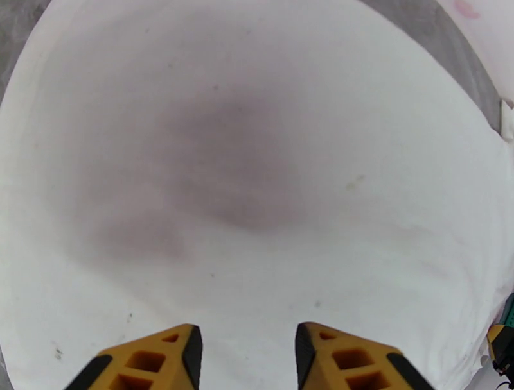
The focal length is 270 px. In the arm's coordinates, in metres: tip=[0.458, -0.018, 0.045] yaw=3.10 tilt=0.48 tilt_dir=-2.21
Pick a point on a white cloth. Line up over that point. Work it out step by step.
White cloth: pixel (247, 169)
Where the gripper would land: (231, 293)
Gap right in the picture ≈ 0.008 m
Gap up in the picture ≈ 0.059 m
Picture right, in the arm's axes = (cos(yaw), sin(yaw)) = (cos(3.10), sin(3.10)) = (-0.999, 0.042)
Picture up, in the arm's axes = (-sin(yaw), cos(yaw)) = (-0.042, -0.999)
Move = gap right · picture right + gap up · picture up = 0.008 · (-0.999, 0.042) + 0.059 · (-0.042, -0.999) = (-0.010, -0.059) m
New position = tip + move = (0.458, -0.018) + (-0.010, -0.059) = (0.448, -0.077) m
Distance to move = √((-0.010)² + (-0.059)²) = 0.060 m
Lined up before moving (within 0.02 m)? 0.060 ≥ 0.02, so no
